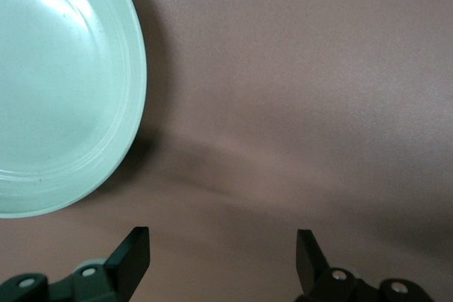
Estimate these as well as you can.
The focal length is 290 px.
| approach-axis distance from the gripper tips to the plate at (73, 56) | 3 centimeters |
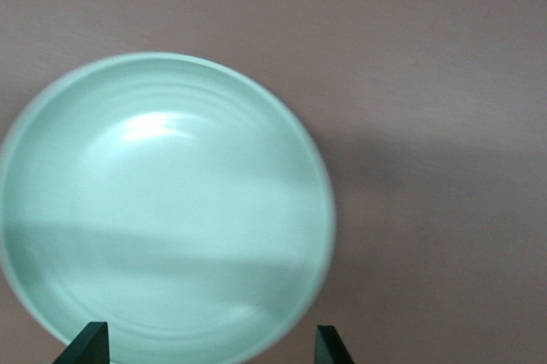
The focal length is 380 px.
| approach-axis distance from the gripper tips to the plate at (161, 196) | 8 centimeters |
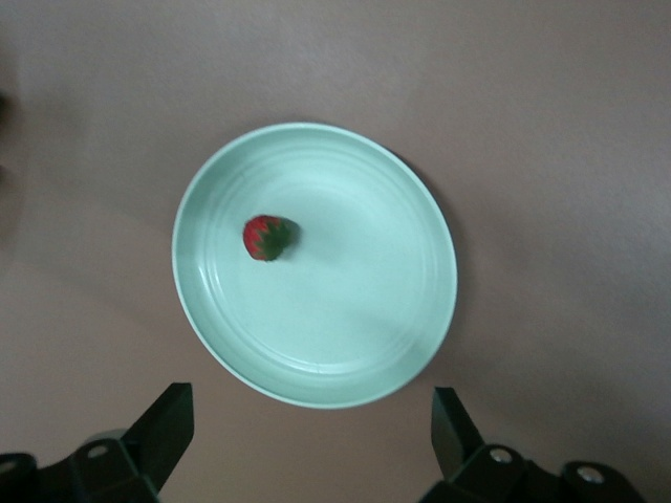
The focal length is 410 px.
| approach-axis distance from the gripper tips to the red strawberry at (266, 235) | 11 centimeters |
